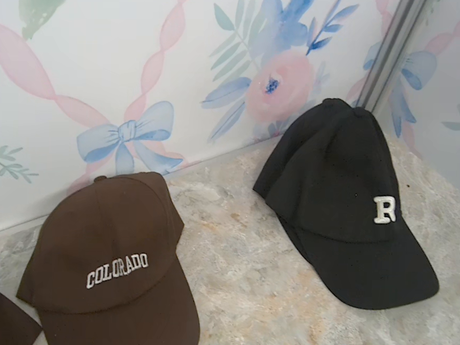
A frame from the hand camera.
1. Assuming grippers parked at each side edge of the image and the closer one picks things up, will the left gripper pick up the brown cap at x=103, y=282?
a) no
b) yes
b) yes
2. Turning the picture a quarter turn clockwise, is the brown cap at x=103, y=282 then below or above the black cap at x=328, y=185?
a) above
b) below
a) above
